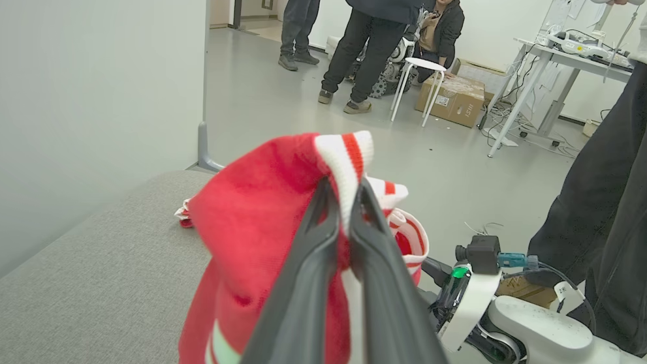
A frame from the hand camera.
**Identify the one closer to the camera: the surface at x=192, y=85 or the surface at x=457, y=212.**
surface at x=192, y=85

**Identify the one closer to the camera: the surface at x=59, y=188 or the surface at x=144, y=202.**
surface at x=144, y=202

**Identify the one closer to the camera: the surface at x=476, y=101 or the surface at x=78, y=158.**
surface at x=78, y=158

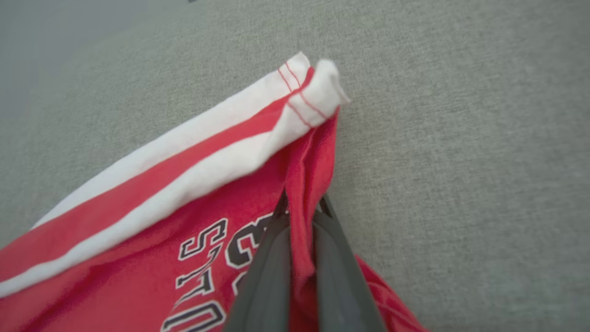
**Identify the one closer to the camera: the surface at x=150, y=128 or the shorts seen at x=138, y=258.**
shorts seen at x=138, y=258

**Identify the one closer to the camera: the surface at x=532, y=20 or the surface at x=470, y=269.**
surface at x=470, y=269

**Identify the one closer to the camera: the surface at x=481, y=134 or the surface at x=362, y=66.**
surface at x=481, y=134

